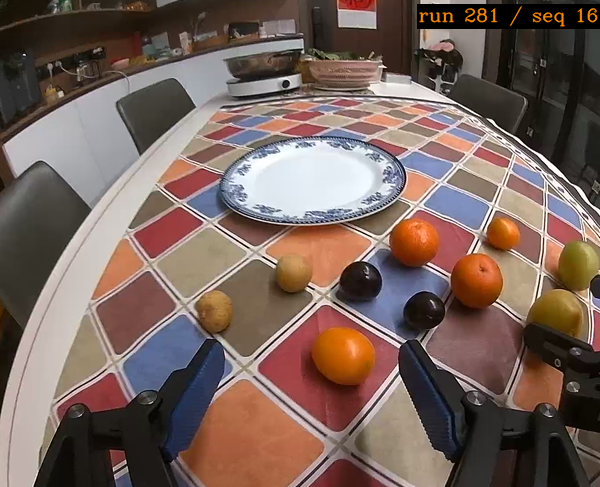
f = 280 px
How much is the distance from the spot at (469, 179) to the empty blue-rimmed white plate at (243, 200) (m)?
Approximately 0.292 m
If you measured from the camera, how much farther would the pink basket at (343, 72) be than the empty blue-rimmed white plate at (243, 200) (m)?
Approximately 0.412 m
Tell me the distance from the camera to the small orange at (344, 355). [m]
Approximately 0.134 m
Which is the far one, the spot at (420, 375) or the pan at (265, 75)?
The pan at (265, 75)
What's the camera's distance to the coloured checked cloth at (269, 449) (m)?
Approximately 0.117 m
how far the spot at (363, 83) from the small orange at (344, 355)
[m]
Approximately 0.844 m
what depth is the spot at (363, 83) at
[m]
Approximately 0.737 m
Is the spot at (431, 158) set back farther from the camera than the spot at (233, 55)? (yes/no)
No
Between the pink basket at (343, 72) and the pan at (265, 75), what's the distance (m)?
Approximately 0.231 m
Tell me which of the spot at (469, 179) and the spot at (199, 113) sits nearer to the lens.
The spot at (469, 179)
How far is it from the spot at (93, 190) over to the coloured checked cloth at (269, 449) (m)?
Approximately 1.131 m
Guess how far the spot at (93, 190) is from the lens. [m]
Approximately 0.844 m
